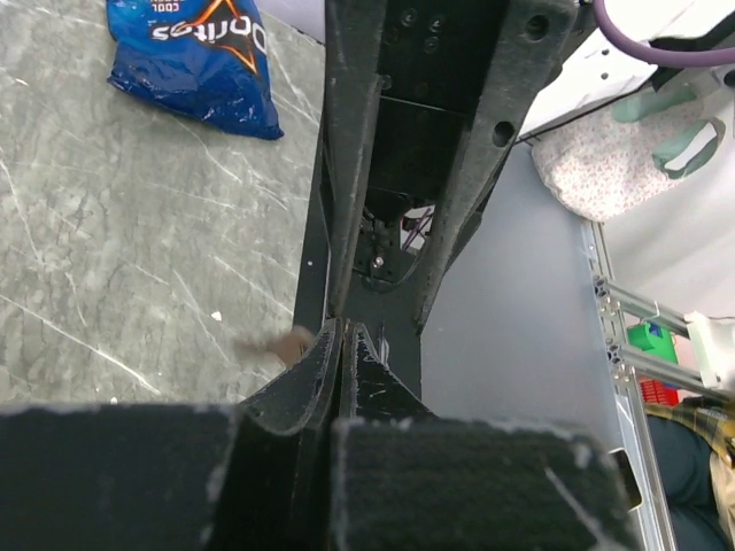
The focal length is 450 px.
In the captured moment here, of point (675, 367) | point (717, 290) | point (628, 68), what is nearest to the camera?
point (628, 68)

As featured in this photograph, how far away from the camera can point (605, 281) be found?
779 millimetres

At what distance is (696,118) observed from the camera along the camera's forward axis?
2.320 feet

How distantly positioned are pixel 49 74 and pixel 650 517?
90.1 centimetres

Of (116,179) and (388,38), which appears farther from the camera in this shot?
(116,179)

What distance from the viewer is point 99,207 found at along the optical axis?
385mm

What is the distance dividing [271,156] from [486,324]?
342mm

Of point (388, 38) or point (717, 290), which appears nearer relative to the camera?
point (388, 38)

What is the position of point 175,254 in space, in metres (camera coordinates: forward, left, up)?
(0.406, 0.173, 0.022)

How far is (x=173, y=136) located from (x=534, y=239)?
55.5 cm

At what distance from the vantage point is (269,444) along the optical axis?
4.2 cm

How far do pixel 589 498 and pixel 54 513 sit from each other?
36 millimetres

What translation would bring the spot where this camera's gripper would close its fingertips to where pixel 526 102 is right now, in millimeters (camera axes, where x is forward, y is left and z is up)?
(3, -61, 77)

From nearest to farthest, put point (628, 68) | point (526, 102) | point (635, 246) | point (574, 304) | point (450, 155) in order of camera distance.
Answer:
point (526, 102), point (450, 155), point (628, 68), point (574, 304), point (635, 246)

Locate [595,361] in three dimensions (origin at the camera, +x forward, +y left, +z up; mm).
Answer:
(705, -362, -131)

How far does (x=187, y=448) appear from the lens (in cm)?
3.2

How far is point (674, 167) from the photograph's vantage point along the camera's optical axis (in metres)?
0.763

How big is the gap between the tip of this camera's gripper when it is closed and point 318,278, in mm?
336

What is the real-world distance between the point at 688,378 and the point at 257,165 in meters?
0.830

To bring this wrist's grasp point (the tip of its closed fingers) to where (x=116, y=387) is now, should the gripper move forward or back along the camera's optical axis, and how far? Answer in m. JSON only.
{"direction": "forward", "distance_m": 0.193}

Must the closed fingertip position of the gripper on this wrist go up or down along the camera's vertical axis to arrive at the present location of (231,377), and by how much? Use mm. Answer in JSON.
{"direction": "down", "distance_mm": 69}

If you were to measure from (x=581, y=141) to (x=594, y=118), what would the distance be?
3.9 cm

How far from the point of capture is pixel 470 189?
0.161 metres

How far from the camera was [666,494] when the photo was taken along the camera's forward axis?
76.1 cm

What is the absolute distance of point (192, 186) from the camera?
44.0cm

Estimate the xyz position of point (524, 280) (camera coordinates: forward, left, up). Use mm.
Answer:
(677, -238, -3)

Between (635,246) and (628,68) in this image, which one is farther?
(635,246)
